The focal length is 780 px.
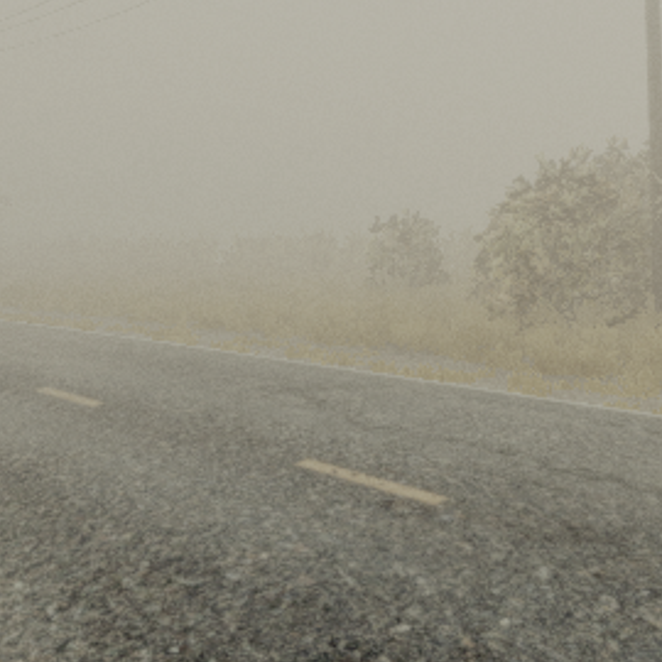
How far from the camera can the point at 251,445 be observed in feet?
25.1

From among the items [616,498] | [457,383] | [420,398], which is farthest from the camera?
[457,383]

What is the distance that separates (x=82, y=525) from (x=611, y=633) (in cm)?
366

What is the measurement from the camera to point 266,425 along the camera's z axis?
8.34 m

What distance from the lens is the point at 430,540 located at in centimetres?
543

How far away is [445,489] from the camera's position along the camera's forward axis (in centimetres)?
632

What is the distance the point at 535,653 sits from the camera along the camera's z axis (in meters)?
4.14

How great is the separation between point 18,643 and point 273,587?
4.67ft

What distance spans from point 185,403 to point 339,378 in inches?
89.5

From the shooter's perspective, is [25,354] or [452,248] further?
[452,248]

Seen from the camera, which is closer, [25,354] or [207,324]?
[25,354]

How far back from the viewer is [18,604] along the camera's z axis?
195 inches

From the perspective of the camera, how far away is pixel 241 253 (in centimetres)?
3195

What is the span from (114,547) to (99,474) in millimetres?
1568

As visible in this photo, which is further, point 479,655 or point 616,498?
point 616,498

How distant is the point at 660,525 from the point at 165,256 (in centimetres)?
3185

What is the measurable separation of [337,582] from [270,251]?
27.1 m

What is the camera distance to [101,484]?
22.3ft

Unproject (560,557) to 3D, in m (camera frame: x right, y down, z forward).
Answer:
(1.38, 1.33, 5.10)

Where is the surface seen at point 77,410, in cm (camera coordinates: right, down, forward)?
(-296, 87, 930)

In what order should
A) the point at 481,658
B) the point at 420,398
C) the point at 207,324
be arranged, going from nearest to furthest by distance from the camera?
the point at 481,658
the point at 420,398
the point at 207,324

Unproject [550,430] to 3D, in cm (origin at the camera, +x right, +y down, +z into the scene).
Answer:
(211, 90, 792)
